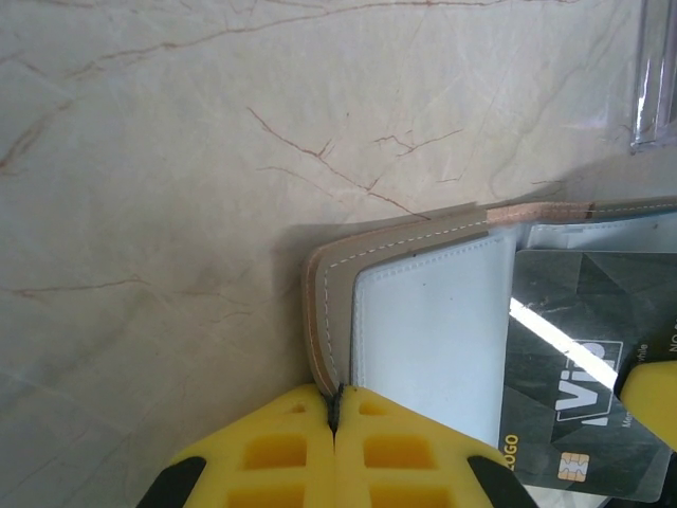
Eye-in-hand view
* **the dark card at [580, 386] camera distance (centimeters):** 13
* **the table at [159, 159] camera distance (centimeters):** 6
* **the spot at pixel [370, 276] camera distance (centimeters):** 9
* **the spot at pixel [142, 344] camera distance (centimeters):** 7
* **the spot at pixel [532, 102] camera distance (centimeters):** 11
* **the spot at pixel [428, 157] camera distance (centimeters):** 10
